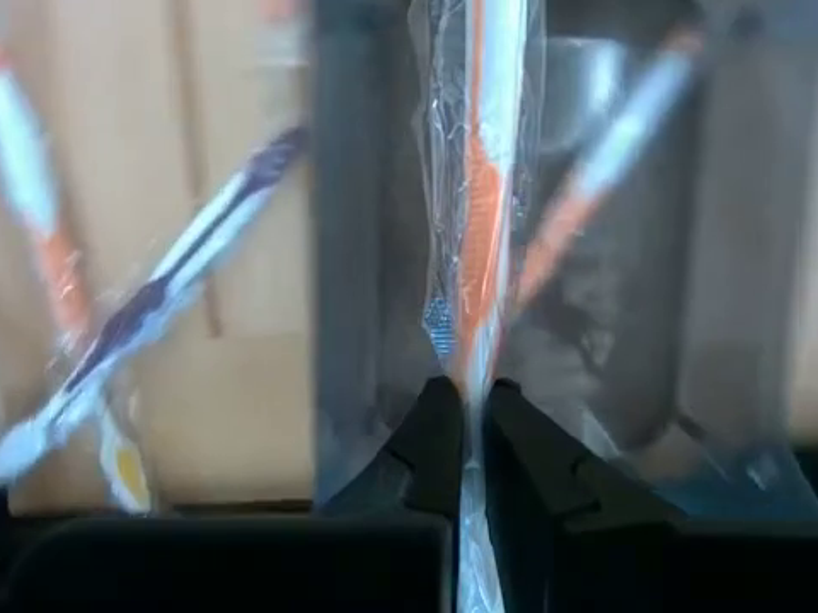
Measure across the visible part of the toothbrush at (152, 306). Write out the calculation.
Real size ≈ 18.5 cm
Opposite edges: (0, 482), (306, 130)
Apparent size = √((306 − 0)² + (482 − 130)²) = 466 px
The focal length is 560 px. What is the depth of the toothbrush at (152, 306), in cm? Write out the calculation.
Depth = focal length × real size / apparent size = 560 × 18.5 / 466 = 22.2 cm
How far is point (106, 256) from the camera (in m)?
0.215
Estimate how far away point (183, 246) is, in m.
0.209
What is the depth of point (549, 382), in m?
0.220
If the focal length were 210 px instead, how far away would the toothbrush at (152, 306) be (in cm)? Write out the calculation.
Depth = focal length × real size / apparent size = 210 × 18.5 / 466 = 8.3 cm
